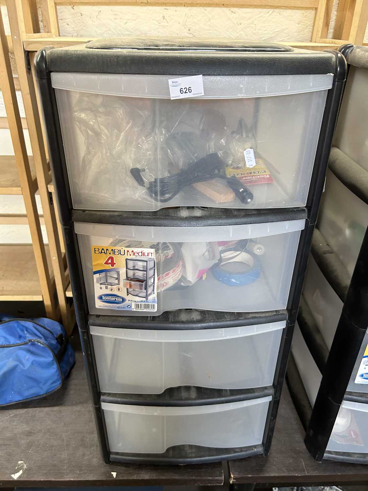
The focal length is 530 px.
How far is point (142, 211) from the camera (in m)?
0.851
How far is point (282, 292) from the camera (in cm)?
95.8
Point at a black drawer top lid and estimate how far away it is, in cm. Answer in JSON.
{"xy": [185, 59], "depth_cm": 73.7}
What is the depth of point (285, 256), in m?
0.928
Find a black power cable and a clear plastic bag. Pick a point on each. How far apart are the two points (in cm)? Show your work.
Black power cable: at (191, 177), depth ≈ 84.3 cm
Clear plastic bag: at (151, 143), depth ≈ 81.5 cm
Gap in the image plane ≈ 8.0 cm
Depth gap = 84.3 - 81.5 = 2.8 cm
Straight-line distance = √(gap in the image plane² + depth gap²) = √(8.0² + 2.8²) = 8.5 cm
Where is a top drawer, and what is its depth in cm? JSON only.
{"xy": [187, 133], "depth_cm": 81.2}
